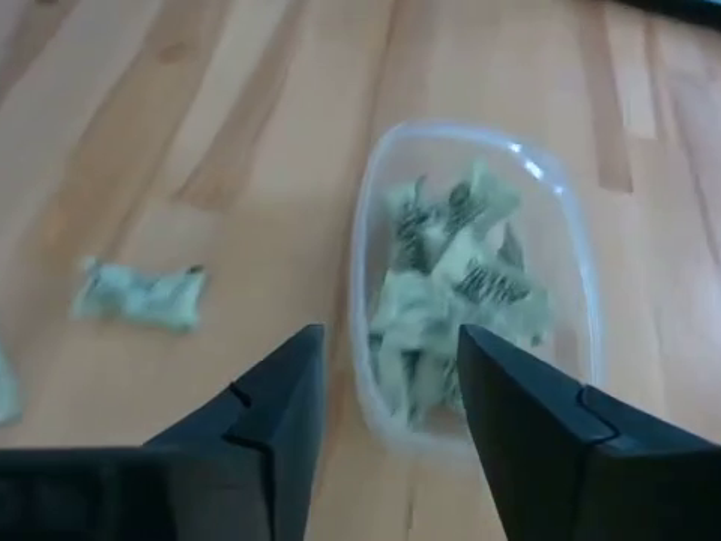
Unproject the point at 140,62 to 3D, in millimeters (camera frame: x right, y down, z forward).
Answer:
(-123, -117, 271)

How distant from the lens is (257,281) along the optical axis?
8.72 inches

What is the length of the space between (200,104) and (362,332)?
16.8 centimetres

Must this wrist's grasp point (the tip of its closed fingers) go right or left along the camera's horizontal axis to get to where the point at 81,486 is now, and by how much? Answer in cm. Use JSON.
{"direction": "left", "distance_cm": 2.9}

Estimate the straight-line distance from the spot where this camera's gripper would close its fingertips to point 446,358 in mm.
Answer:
78

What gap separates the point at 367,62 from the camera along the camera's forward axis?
30.5 cm

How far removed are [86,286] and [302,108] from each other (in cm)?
14.7

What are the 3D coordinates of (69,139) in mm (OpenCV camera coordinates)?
(-144, -65, 239)

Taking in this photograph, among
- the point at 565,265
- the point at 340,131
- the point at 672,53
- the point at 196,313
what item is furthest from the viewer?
the point at 672,53

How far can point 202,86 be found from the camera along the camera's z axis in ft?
0.89

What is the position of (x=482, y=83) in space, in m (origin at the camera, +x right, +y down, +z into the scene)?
(0.079, -0.121, 0.316)

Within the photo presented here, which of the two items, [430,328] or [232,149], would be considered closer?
[430,328]

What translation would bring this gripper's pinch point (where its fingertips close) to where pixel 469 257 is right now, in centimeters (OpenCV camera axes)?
(3.5, -2.3, 8.9)

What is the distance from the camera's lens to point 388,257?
20.1cm

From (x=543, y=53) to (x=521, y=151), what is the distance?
0.514ft

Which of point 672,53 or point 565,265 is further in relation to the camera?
point 672,53

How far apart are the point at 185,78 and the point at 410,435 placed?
8.90 inches

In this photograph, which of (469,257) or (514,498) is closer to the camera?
(514,498)

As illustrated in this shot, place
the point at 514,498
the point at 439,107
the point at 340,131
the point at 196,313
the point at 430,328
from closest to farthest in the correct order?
the point at 514,498
the point at 430,328
the point at 196,313
the point at 340,131
the point at 439,107

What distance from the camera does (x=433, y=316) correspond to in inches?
7.31

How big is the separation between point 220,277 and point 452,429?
0.394 ft

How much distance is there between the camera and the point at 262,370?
8.2 cm

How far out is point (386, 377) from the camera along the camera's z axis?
17.4 cm

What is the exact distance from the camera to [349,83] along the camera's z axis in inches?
11.55

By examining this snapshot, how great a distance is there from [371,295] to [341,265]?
4.9cm

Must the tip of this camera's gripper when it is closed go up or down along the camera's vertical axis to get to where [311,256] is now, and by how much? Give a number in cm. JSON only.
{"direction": "up", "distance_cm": 2.5}

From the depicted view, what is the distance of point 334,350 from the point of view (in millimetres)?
213
